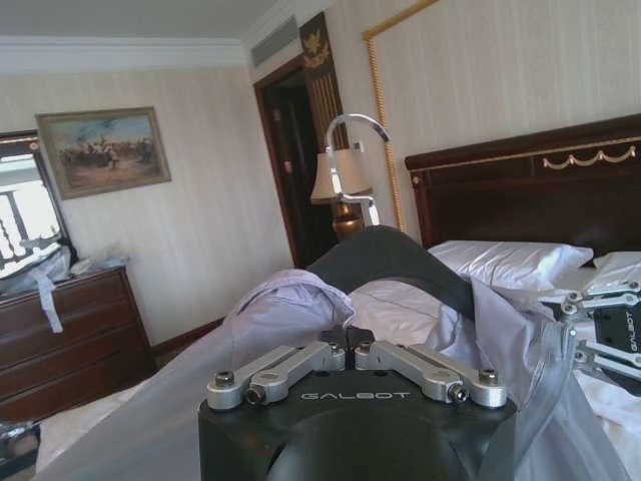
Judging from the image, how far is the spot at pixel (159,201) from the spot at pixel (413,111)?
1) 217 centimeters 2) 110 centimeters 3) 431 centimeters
1) 217 centimeters
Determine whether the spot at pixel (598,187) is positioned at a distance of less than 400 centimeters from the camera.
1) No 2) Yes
2) Yes
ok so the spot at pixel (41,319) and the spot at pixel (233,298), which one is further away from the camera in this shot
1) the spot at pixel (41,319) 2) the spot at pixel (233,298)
2) the spot at pixel (233,298)
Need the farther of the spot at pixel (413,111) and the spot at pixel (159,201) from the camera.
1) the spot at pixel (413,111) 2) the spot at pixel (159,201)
2) the spot at pixel (159,201)
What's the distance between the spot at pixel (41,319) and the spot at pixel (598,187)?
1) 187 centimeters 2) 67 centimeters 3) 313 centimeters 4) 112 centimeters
3) 313 centimeters
